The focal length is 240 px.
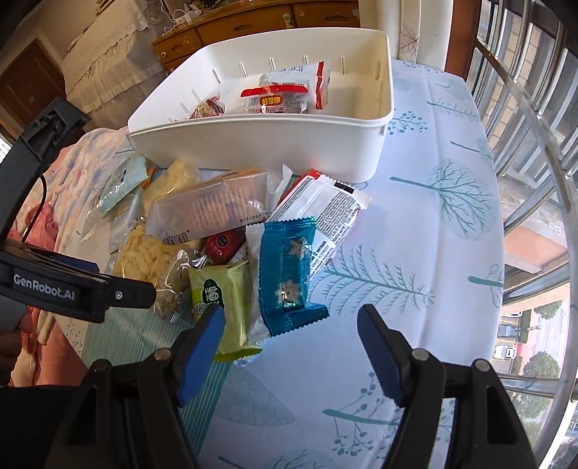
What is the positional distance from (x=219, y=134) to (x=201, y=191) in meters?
0.080

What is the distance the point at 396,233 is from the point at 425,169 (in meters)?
0.088

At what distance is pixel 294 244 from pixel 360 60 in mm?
324

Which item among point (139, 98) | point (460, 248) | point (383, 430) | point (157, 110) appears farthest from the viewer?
point (139, 98)

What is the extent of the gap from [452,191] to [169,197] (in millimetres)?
257

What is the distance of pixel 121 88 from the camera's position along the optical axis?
3.383 feet

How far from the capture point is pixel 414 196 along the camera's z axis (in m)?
0.207

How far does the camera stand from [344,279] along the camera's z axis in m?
0.191

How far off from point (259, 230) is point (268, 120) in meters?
0.084

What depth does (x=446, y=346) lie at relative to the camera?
5.77 inches

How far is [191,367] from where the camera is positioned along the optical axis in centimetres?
6.9

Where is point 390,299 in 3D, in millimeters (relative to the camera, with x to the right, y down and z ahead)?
(84, 53, 176)

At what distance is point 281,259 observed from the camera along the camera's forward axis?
0.140m

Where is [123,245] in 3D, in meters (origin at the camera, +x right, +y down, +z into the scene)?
(-0.171, 0.009, 0.198)

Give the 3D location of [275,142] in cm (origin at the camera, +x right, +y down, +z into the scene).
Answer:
(-1.1, -7.8, 18.8)

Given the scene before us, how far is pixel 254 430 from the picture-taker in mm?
148

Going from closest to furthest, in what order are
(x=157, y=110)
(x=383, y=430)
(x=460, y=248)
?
(x=383, y=430), (x=460, y=248), (x=157, y=110)

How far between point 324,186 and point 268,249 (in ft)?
0.244

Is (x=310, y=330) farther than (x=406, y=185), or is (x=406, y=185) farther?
(x=406, y=185)

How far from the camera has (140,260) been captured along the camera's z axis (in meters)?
0.184

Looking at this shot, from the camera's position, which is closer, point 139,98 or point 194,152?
point 194,152

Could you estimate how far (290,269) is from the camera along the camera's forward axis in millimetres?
136

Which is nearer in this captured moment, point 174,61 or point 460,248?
point 460,248
